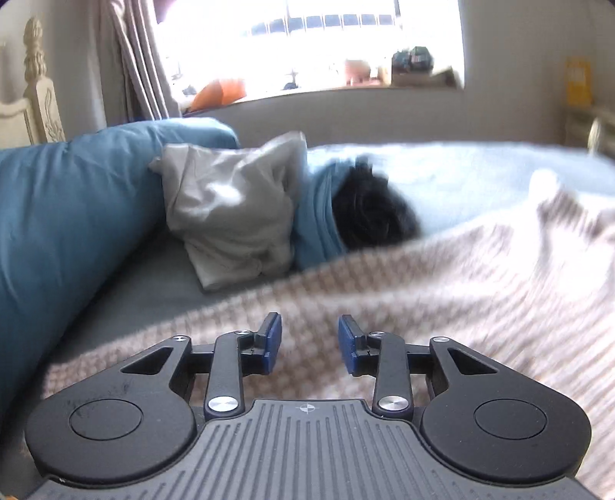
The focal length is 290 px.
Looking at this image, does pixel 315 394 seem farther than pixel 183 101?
No

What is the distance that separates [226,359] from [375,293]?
16.7cm

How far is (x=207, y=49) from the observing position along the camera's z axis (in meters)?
1.527

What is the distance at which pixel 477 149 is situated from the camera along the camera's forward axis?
1.993ft

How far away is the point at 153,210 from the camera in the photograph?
357 mm

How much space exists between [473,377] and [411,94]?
1.373 meters

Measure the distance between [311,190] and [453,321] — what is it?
175 millimetres

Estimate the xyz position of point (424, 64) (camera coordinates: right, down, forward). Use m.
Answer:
(0.614, -0.992, 1.197)

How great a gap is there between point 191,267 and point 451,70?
154.3 centimetres

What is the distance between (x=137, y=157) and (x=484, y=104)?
4.881 feet

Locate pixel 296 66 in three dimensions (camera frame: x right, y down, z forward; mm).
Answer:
(-84, -1238, 1631)

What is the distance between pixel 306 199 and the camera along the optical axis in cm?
27.2

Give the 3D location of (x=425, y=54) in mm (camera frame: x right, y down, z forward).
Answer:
(682, -1161, 1291)

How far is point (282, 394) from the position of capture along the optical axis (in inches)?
6.88

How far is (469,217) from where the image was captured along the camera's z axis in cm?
35.4

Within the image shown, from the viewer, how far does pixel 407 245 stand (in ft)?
0.892

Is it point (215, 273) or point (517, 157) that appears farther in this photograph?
point (517, 157)

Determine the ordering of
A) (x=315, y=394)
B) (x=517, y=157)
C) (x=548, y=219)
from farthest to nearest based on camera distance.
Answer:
(x=517, y=157)
(x=548, y=219)
(x=315, y=394)

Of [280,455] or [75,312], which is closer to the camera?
[280,455]

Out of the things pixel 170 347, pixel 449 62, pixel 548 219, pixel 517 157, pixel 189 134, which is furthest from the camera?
pixel 449 62

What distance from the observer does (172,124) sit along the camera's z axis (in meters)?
0.458

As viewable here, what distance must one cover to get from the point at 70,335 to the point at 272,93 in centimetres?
124.9

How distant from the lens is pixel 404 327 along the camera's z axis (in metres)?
0.208
